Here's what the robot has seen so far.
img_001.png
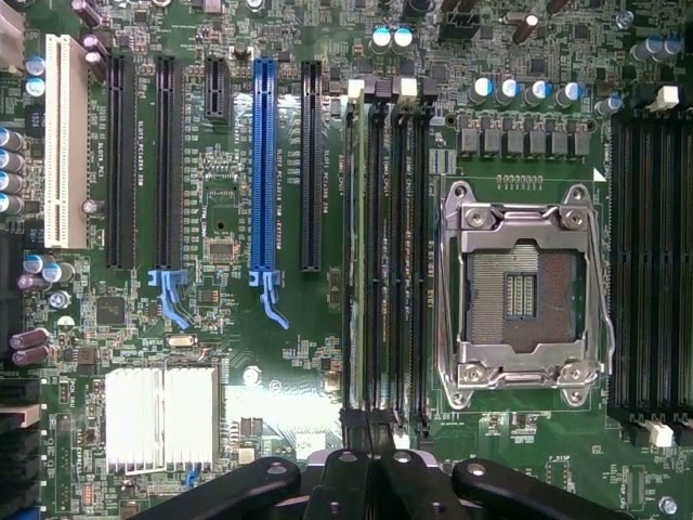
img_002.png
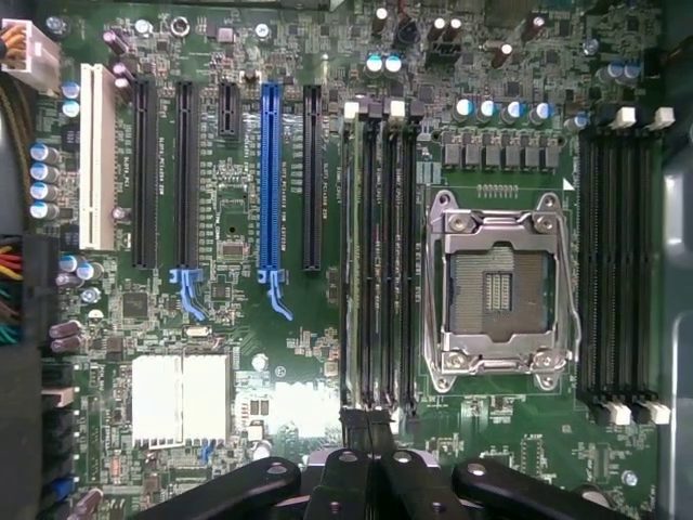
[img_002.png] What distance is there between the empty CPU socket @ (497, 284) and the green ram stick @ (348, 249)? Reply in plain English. About 79mm, straight-line.
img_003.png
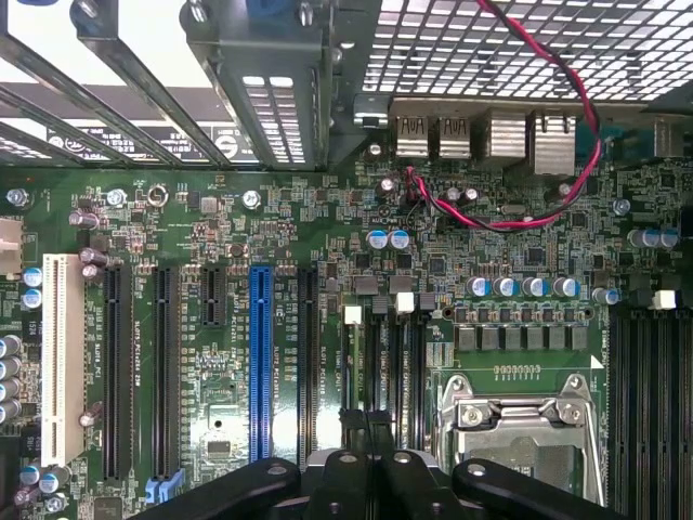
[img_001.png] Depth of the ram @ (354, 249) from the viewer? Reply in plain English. 191mm or so.
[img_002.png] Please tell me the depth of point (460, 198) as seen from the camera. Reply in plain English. 221mm or so.
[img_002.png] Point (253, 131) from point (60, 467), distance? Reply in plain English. Somewhere around 190mm.
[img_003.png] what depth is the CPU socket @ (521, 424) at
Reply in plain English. The depth is 190mm.
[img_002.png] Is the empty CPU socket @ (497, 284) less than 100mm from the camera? No
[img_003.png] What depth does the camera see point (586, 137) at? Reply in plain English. The depth is 188mm.
